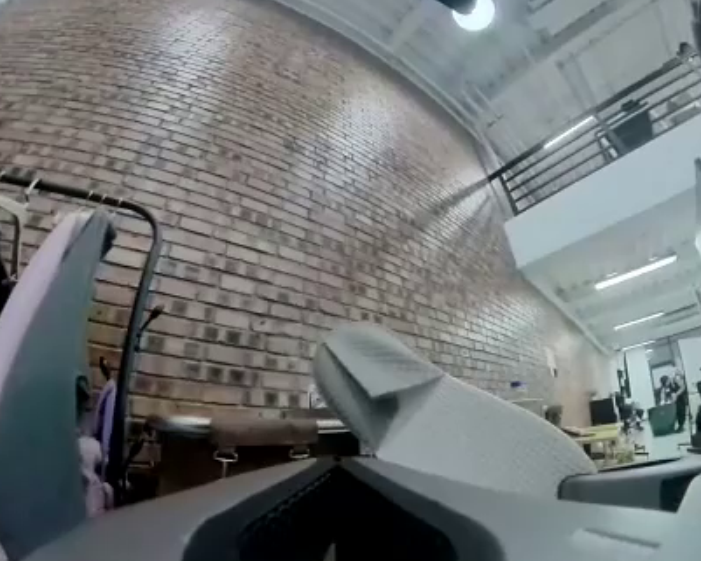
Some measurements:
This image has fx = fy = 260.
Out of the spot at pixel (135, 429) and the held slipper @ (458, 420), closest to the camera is the held slipper @ (458, 420).
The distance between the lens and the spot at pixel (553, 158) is 352.5 cm.
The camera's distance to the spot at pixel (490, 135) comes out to 430.7 cm.
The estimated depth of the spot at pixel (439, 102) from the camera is 388.9 cm.
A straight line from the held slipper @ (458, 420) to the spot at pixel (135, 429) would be 76.4 cm long.
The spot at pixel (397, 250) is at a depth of 145.0 cm.
